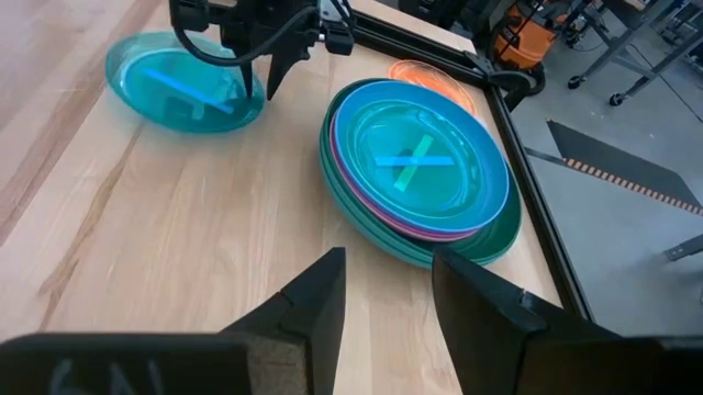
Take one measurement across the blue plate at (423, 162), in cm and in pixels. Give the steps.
Physical size ≈ 19.1 cm
Opposite edges: (343, 102), (497, 214)
Size in pixels = √((497 - 343)² + (214 - 102)²) = 190 px
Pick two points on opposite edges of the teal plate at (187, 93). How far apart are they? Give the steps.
Physical size ≈ 16.0 cm
Opposite edges: (109, 49), (249, 122)
Size in pixels = √((249 - 109)² + (122 - 49)²) = 158 px
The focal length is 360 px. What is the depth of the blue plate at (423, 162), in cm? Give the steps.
Depth = focal length · physical size / size in pixels = 360 · 19.1 / 190 = 36.2 cm
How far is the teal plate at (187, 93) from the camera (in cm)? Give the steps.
Depth = focal length · physical size / size in pixels = 360 · 16.0 / 158 = 36.5 cm
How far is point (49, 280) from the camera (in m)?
0.249
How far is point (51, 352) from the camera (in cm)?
3.5
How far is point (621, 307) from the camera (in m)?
1.812
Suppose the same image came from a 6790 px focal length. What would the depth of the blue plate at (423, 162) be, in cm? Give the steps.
Depth = focal length · physical size / size in pixels = 6790 · 19.1 / 190 = 682.6 cm
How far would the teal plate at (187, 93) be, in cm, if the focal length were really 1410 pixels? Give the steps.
Depth = focal length · physical size / size in pixels = 1410 · 16.0 / 158 = 142.8 cm
